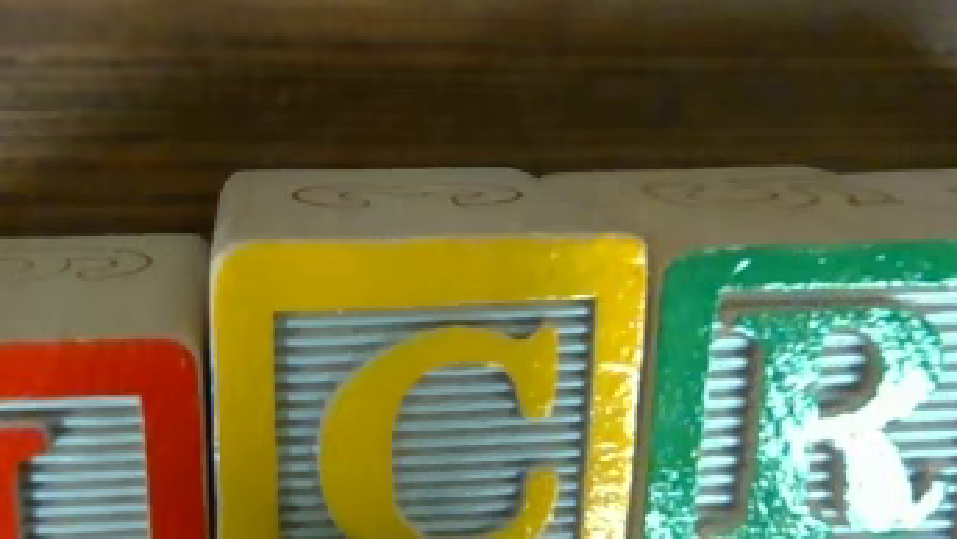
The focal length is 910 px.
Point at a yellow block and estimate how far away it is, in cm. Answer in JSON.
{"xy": [332, 276], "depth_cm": 6.2}
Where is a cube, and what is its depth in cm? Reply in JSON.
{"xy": [852, 309], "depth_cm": 6.5}
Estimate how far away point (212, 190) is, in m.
0.088
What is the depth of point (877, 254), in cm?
6.5
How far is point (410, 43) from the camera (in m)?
0.087
